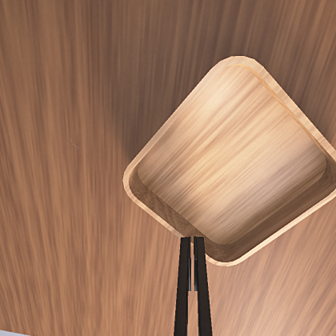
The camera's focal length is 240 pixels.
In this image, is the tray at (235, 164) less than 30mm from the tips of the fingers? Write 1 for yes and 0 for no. 0
